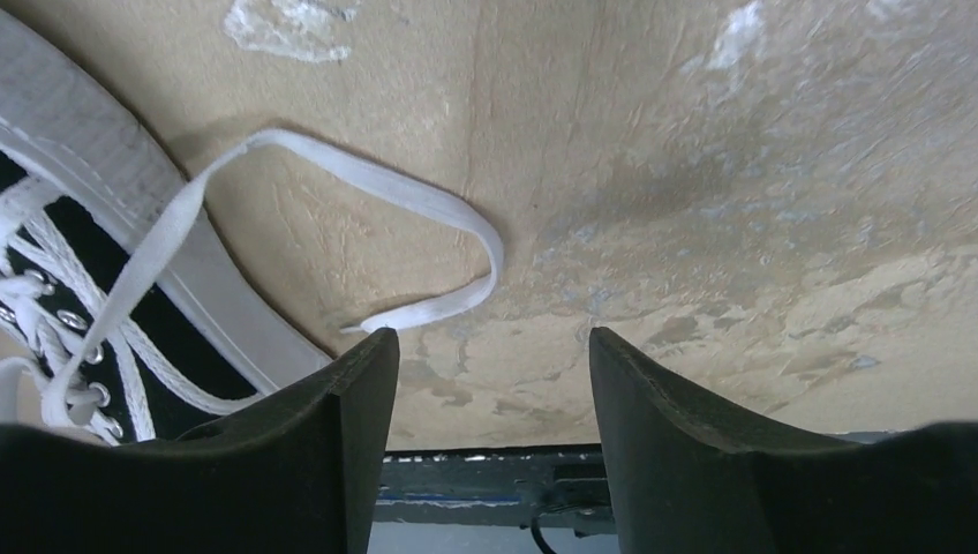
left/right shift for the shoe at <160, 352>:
111 mm left
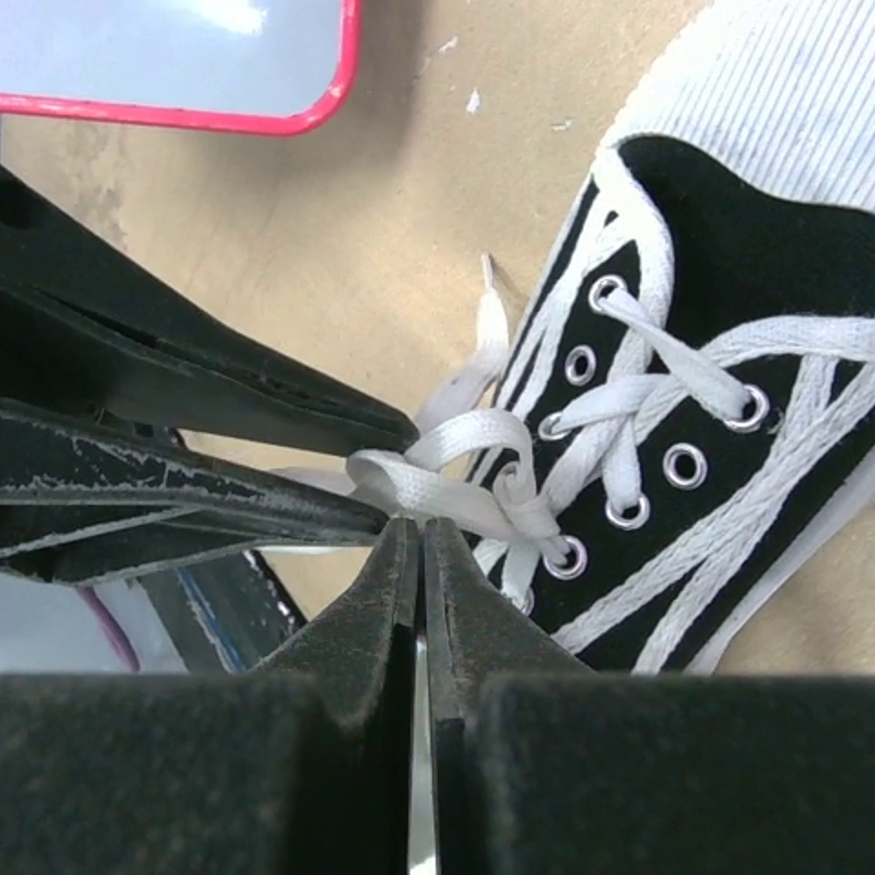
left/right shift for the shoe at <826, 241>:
69 mm right
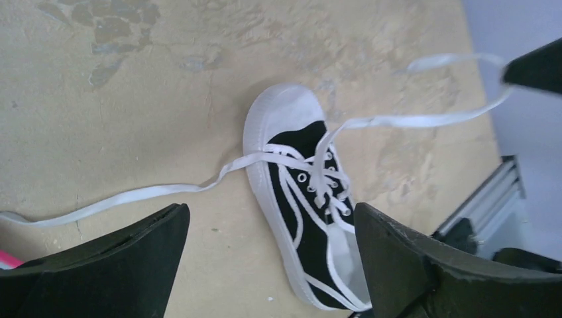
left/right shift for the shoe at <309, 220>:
30 mm right
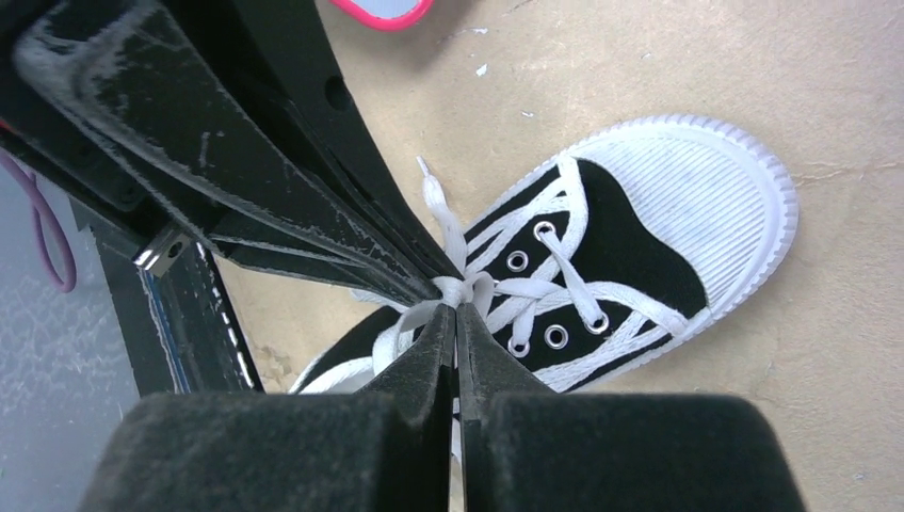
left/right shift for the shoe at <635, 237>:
65 mm right
